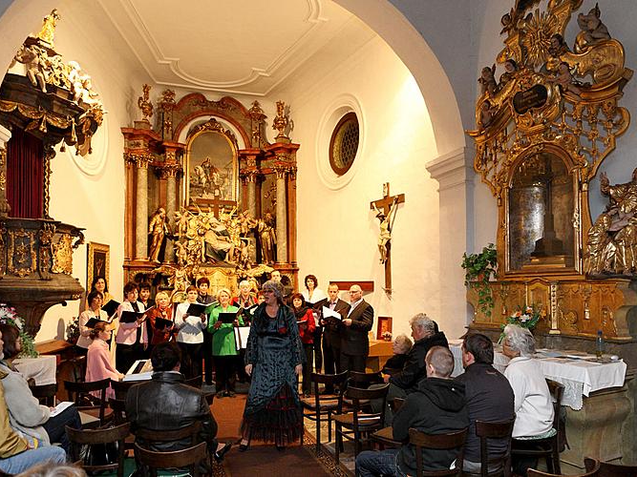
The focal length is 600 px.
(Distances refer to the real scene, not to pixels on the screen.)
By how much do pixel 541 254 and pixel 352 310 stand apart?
10.9 feet

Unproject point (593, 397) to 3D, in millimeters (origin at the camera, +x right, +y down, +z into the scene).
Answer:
(2281, 1319, 4977)

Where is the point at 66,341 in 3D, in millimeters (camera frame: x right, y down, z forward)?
(-3863, 1573, 9195)

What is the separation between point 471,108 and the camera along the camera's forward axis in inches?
311

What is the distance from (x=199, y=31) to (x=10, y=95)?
5.62 metres

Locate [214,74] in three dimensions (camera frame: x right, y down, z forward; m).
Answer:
(-2.45, -3.86, 14.14)

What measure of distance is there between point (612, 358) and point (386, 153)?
6358 millimetres

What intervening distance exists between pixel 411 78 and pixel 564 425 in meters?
6.70

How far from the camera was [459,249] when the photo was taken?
7984 millimetres

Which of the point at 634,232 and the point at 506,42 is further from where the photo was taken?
the point at 506,42

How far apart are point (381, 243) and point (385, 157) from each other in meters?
1.58

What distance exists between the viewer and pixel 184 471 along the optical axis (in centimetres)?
398

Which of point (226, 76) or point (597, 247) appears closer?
point (597, 247)

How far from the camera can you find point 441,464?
372cm

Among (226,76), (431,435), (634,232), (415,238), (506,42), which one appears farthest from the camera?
(226,76)

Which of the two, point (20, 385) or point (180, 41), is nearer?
point (20, 385)

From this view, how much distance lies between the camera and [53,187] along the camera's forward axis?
928cm

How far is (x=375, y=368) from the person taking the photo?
32.9ft

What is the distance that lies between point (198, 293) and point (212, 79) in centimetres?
603

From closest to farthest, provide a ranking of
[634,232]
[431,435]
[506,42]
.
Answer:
[431,435], [634,232], [506,42]

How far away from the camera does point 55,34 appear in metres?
9.41

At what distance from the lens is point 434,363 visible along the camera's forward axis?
3.91 metres

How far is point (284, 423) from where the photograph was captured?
616cm
